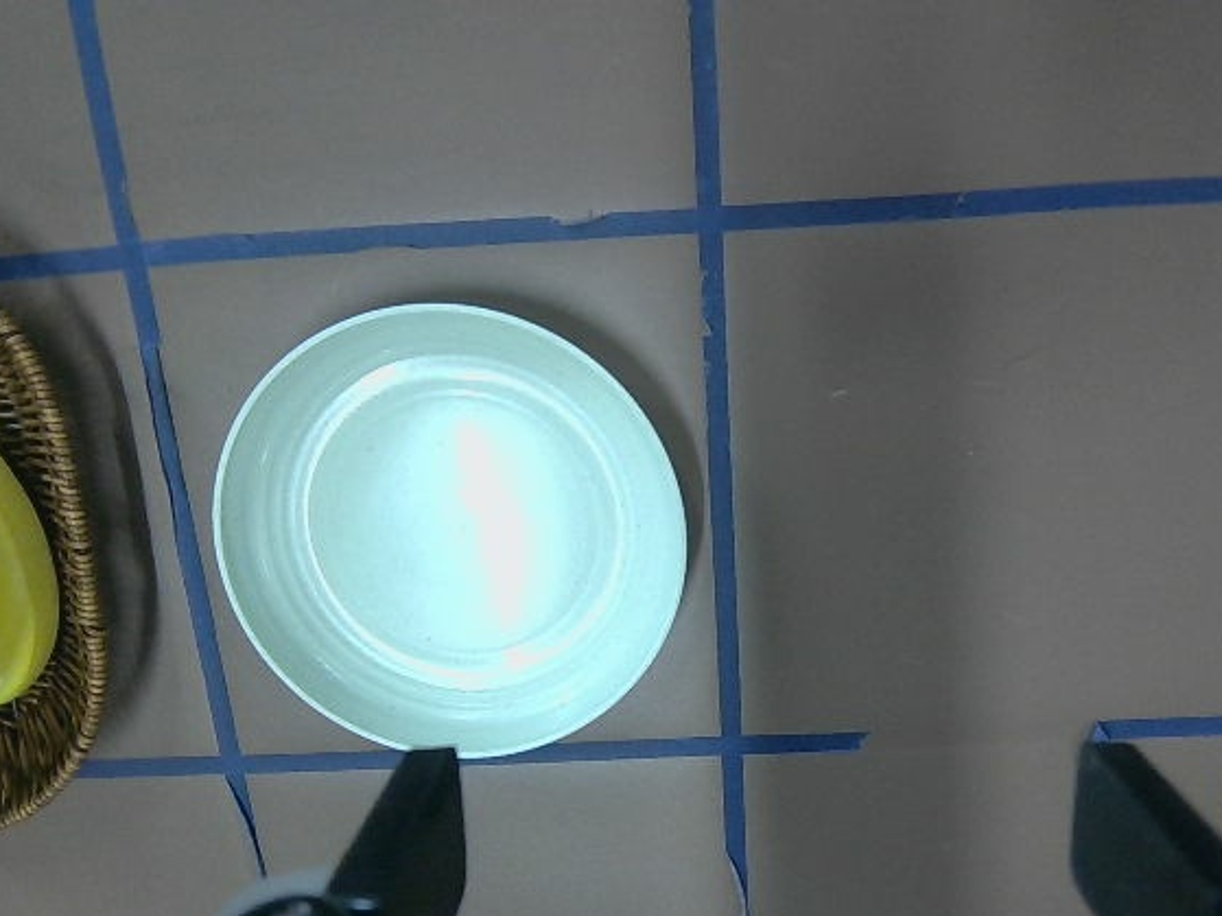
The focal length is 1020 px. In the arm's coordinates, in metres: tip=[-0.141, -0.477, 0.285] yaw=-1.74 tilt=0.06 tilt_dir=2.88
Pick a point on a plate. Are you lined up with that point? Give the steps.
Plate: pixel (451, 532)
Spot straight below the gripper: (737, 434)
Gap right in the image ~ -0.125 m
Gap up in the image ~ -0.040 m
Image right, in the arm's axes = (cos(yaw), sin(yaw)) = (cos(-1.74), sin(-1.74)) = (-0.168, -0.986)
Image up, in the arm's axes = (-sin(yaw), cos(yaw)) = (0.986, -0.168)
Move = gap right * image right + gap up * image up = -0.125 * (-0.168, -0.986) + (-0.040) * (0.986, -0.168) = (-0.018, 0.130) m
Goal = tip + move = (-0.141, -0.477) + (-0.018, 0.130) = (-0.159, -0.347) m
Length of the move = sqrt((-0.018)**2 + 0.130**2) = 0.131 m
Lined up (within 0.02 m)? 0.131 >= 0.02, so no
